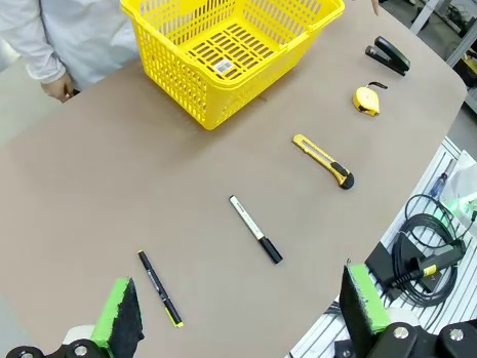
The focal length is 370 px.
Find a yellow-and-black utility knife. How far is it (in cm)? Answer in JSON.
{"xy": [324, 159], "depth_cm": 69.5}
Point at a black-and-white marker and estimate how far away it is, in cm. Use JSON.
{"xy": [255, 230], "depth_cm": 61.5}
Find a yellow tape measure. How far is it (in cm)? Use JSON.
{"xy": [367, 100], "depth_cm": 76.5}
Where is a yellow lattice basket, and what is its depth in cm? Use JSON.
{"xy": [239, 85], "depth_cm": 53.0}
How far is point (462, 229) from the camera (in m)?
0.857
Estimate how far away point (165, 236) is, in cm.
59.4
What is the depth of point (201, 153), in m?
0.666
